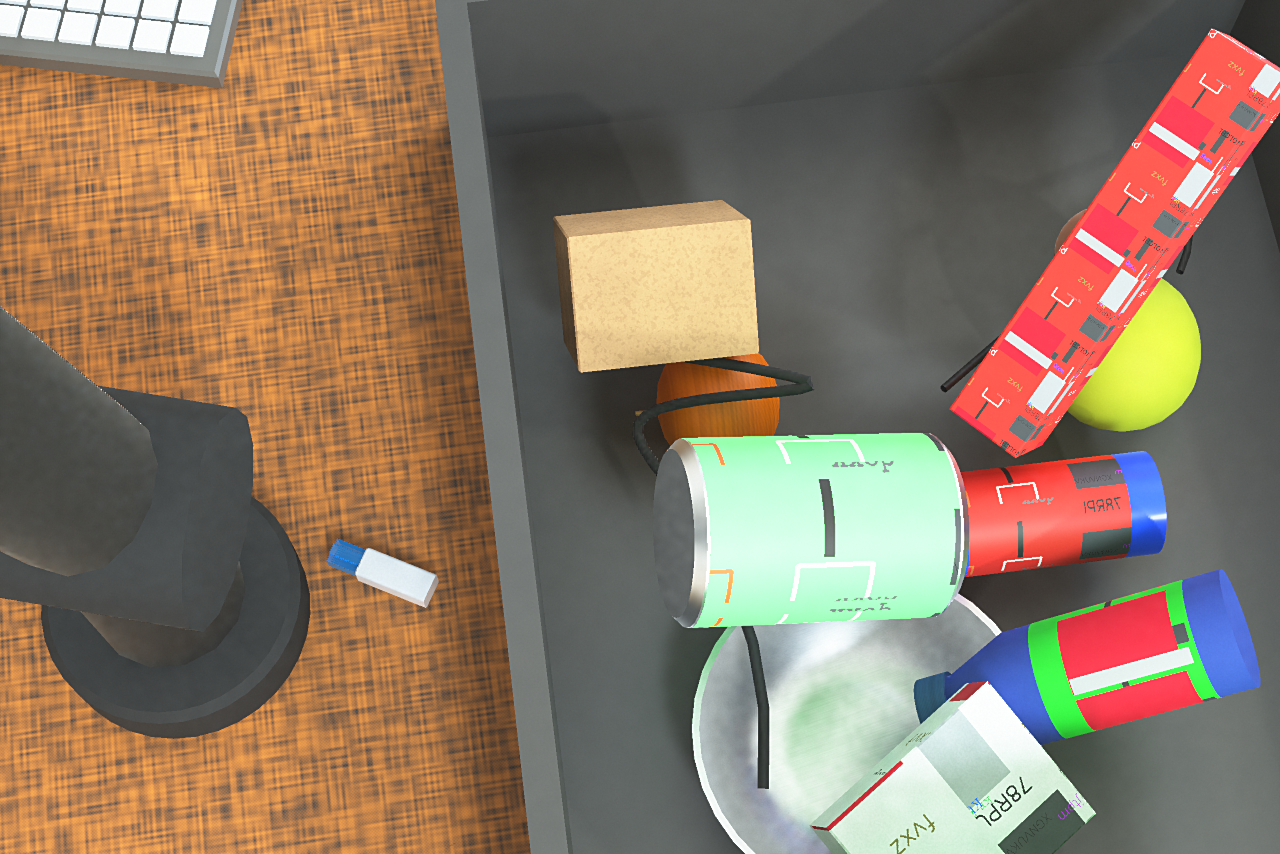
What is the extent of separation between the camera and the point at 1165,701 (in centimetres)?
80.0

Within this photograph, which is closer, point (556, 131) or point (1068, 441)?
point (1068, 441)

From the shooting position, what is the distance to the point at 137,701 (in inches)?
34.08

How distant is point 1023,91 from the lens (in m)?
1.013

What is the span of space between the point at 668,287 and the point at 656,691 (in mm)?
180

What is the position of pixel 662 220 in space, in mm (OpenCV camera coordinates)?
(10, -89, 876)

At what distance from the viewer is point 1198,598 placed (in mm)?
792

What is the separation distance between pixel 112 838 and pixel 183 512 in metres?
0.220

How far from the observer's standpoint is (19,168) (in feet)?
3.295

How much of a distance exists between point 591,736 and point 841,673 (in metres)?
0.114

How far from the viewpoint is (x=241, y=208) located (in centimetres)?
99.5

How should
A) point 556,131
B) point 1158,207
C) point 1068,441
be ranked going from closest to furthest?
1. point 1158,207
2. point 1068,441
3. point 556,131

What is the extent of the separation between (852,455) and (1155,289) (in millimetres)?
196

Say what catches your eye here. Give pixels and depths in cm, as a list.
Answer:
- box (959,789): 79.5 cm
- plug (384,572): 91.1 cm

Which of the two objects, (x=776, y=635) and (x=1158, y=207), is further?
(x=776, y=635)

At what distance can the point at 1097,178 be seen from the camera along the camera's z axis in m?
0.994

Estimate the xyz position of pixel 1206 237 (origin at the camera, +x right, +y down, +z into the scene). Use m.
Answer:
(0.274, -0.092, 0.982)

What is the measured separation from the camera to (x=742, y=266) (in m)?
0.865
